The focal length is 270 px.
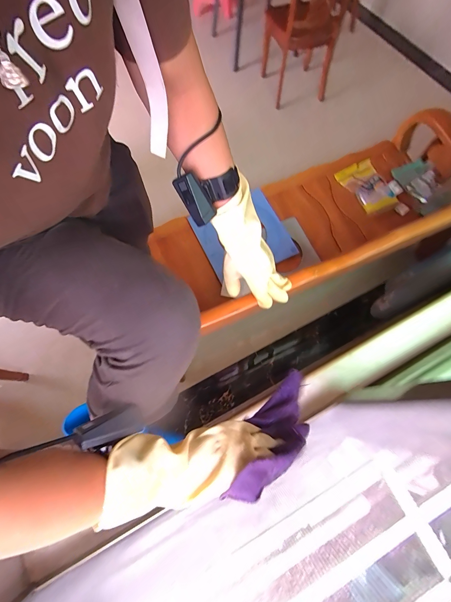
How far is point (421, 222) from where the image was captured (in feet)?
2.208

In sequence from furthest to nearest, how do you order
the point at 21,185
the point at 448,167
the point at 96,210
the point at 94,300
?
the point at 448,167 > the point at 96,210 > the point at 94,300 > the point at 21,185

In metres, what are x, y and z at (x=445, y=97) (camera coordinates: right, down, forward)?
(1.598, -1.477, 1.966)

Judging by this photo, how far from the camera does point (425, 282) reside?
1.234 m

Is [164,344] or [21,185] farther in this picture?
[164,344]

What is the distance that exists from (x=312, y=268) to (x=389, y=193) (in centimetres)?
103.5

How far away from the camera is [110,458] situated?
27.8cm

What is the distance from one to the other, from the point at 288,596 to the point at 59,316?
806 mm

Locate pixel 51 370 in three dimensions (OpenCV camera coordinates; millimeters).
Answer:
(-953, 383, 1480)

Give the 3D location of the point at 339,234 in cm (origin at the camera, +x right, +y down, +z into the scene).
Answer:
(55.3, -32.1, 131.0)

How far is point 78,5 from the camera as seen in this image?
0.174m

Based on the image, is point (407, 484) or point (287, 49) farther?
point (287, 49)

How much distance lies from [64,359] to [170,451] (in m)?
1.524

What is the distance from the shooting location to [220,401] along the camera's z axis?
4.554 ft

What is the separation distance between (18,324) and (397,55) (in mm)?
2736

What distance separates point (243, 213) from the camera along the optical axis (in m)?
0.414

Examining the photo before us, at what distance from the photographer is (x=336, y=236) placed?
1306 millimetres

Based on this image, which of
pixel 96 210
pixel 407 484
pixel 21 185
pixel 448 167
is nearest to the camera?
pixel 21 185

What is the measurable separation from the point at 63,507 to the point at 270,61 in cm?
257.0

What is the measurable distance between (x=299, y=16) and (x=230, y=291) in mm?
2039

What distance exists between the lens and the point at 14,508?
0.207 meters

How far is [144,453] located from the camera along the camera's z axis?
0.307 metres
